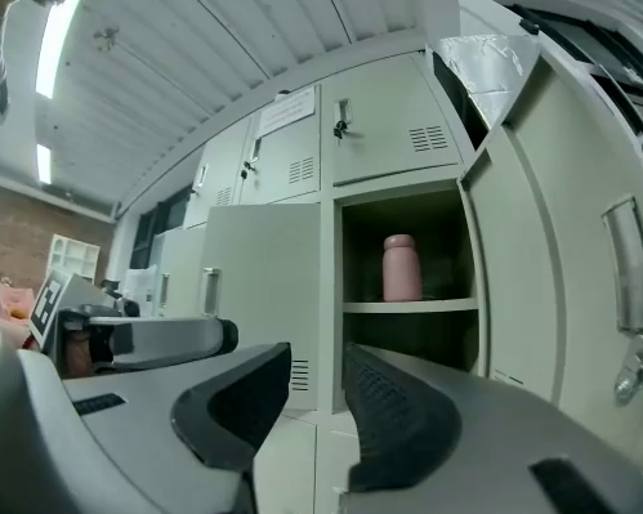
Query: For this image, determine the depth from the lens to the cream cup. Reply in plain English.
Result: This image doesn't seem to have a cream cup in it.
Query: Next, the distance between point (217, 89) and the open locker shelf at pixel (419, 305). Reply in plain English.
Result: Approximately 2213 mm.
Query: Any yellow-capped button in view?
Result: no
